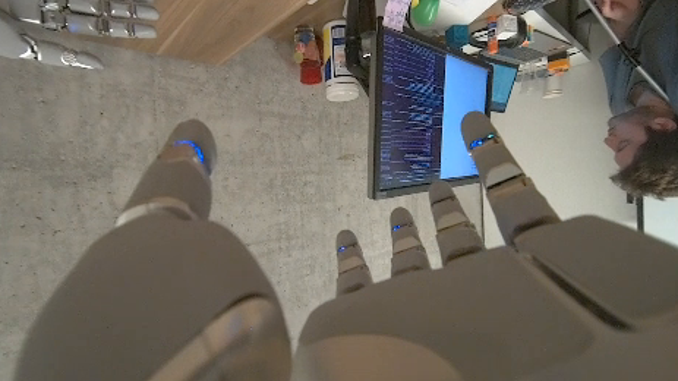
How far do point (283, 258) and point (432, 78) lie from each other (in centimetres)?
70.9

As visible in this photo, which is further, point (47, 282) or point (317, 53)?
point (317, 53)

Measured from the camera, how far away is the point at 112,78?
78.0cm

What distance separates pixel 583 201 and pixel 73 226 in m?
2.188

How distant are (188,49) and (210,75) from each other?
118 millimetres

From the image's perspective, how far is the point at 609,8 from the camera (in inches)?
44.49

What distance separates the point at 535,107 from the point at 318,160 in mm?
1425

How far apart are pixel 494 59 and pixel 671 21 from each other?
0.644 m

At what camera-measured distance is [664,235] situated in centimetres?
141.3

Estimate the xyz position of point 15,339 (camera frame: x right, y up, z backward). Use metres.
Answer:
(-0.687, -0.290, -0.657)

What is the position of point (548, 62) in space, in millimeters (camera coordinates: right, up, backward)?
(1026, 580, -1650)

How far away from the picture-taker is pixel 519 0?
37.35 inches

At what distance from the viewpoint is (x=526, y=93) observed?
6.422 feet

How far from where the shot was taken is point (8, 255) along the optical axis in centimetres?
65.0

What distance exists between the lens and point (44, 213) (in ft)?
2.265

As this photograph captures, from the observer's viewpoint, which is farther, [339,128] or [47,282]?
[339,128]

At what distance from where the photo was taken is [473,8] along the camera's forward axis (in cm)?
101.1

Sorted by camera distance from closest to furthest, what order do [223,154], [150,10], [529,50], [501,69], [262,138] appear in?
[150,10] < [223,154] < [262,138] < [529,50] < [501,69]

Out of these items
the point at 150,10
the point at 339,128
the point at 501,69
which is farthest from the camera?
the point at 501,69

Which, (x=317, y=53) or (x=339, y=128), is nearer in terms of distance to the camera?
(x=317, y=53)

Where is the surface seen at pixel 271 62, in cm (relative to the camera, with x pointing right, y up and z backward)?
(-23.3, 40.2, -110.0)

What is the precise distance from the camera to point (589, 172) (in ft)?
5.773

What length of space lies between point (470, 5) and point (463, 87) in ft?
0.706
